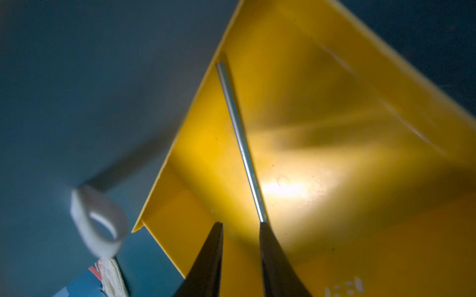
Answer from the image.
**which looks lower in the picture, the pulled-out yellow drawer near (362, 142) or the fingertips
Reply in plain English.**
In the picture, the fingertips appear lower than the pulled-out yellow drawer near (362, 142).

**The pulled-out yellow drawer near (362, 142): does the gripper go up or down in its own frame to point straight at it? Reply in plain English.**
In the end effector's frame, the vertical direction toward the pulled-out yellow drawer near (362, 142) is up.

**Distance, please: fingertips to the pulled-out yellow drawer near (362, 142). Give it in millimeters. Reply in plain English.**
The straight-line distance between the gripper tips and the pulled-out yellow drawer near (362, 142) is 92 millimeters.

